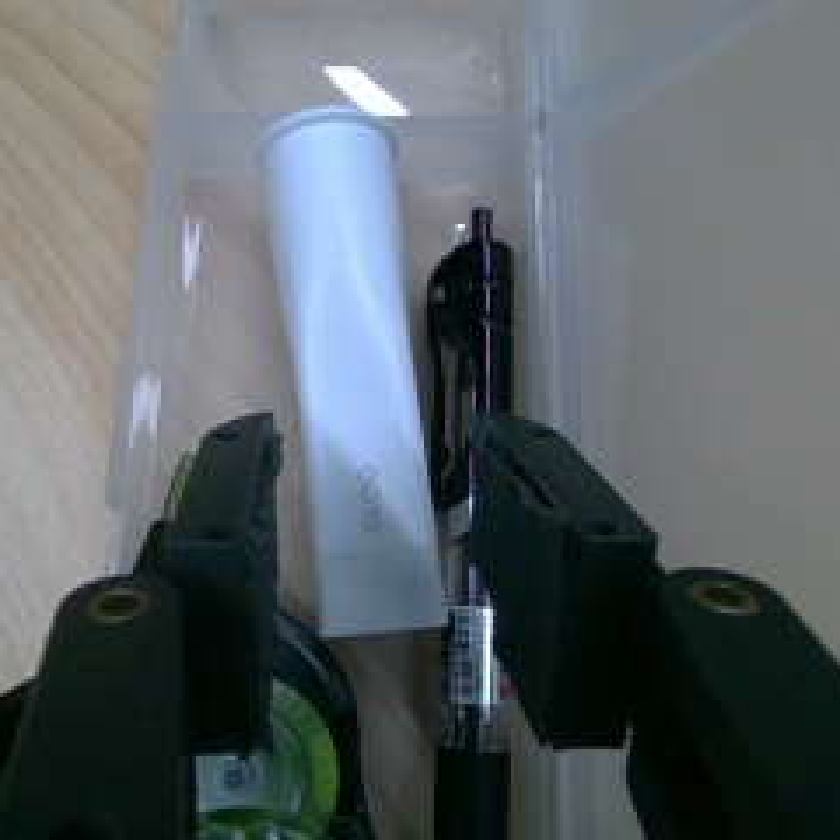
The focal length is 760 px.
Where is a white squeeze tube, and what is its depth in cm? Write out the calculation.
Position in the image: (327, 152)
Edges: (322, 108), (380, 630)
Size in pixels = sqrt((380 - 322)^2 + (630 - 108)^2) = 525 px
True size: about 8.7 cm
Distance = focal length * true size / size in pixels = 760 * 8.7 / 525 = 12.6 cm
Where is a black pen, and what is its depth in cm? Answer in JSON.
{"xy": [470, 292], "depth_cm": 14.2}
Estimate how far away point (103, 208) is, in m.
0.159
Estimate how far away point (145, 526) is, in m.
0.142
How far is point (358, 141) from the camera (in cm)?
12.8
